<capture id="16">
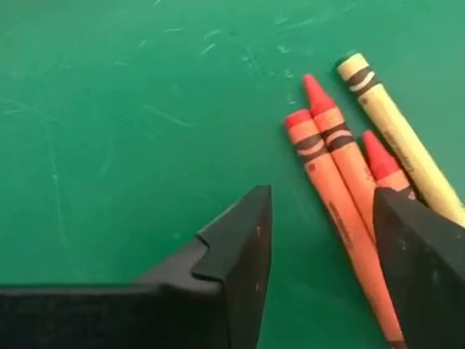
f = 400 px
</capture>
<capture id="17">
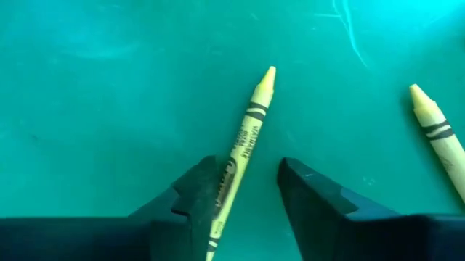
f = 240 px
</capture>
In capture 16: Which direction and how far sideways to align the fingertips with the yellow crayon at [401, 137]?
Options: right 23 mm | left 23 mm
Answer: right 23 mm
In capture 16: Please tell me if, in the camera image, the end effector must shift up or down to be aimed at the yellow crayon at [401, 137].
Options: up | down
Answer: up
